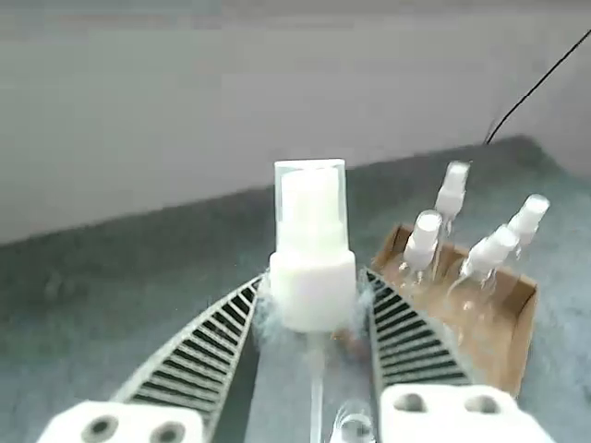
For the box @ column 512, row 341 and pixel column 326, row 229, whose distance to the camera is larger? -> the box @ column 512, row 341
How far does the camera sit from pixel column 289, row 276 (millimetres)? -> Approximately 111 millimetres.
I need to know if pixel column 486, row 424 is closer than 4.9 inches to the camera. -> Yes.
